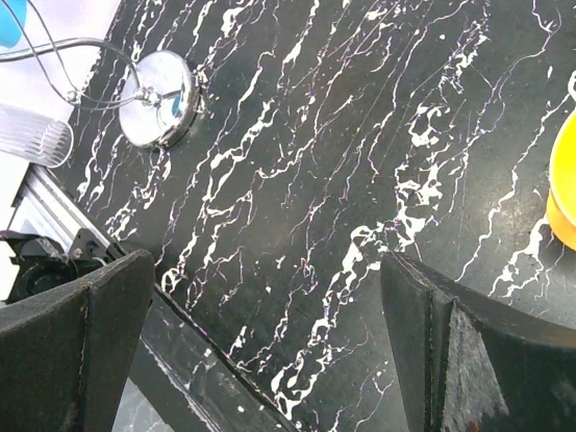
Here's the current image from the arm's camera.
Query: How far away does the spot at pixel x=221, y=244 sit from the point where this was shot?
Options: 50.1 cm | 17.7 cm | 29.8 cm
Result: 50.1 cm
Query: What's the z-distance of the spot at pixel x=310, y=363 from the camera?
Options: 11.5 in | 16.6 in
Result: 16.6 in
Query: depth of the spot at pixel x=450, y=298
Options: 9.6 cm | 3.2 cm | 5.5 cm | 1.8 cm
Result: 9.6 cm
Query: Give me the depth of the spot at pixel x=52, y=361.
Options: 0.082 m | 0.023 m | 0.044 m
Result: 0.082 m
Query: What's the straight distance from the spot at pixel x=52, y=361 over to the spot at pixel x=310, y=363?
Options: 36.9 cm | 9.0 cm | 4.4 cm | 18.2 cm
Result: 36.9 cm
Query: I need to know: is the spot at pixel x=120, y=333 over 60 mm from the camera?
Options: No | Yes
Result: Yes
